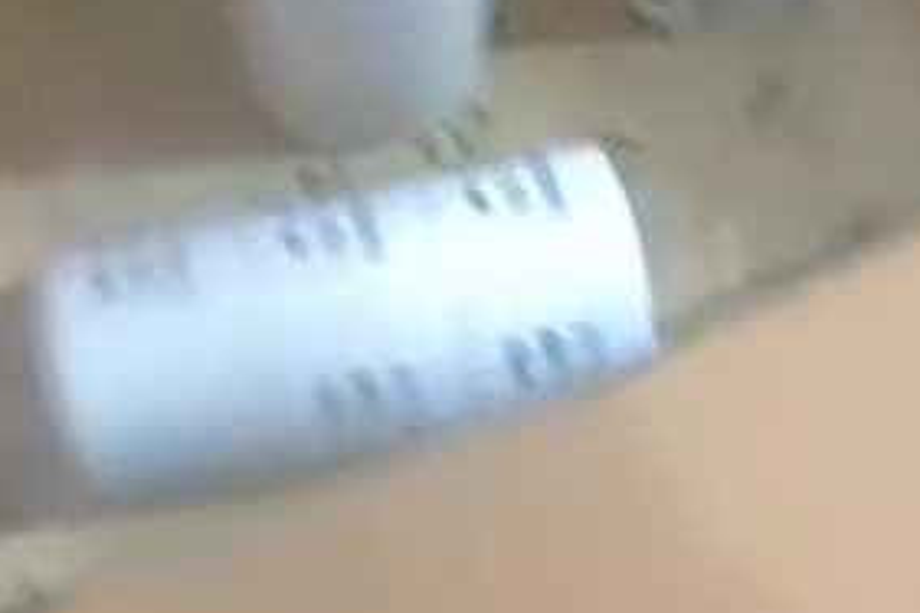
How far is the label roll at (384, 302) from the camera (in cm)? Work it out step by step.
Opposite edges: (50, 392), (647, 266)
True size ≈ 10.4 cm
Apparent size = sqrt((647 - 50)^2 + (392 - 266)^2) = 610 px
Focal length ≈ 2110 px
Distance = focal length * true size / apparent size = 2110 * 10.4 / 610 = 36.0 cm
